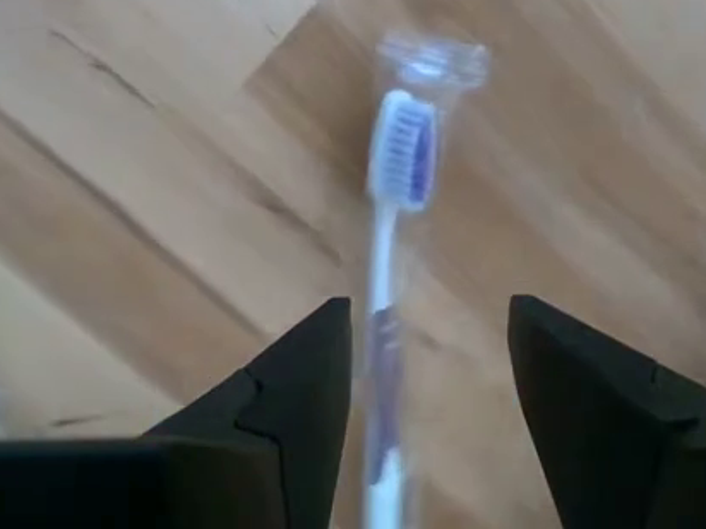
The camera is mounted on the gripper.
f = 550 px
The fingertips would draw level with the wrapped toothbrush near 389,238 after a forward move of 6.7 centimetres.
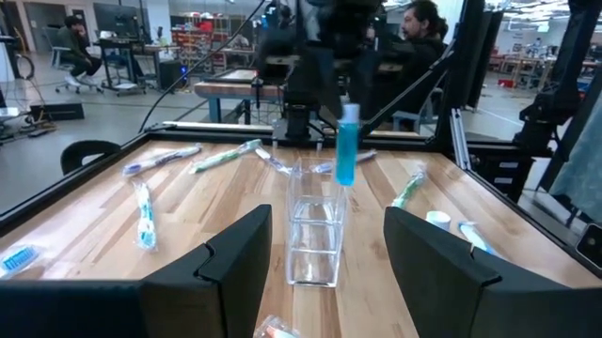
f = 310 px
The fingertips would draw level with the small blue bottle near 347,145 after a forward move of 22.9 centimetres.
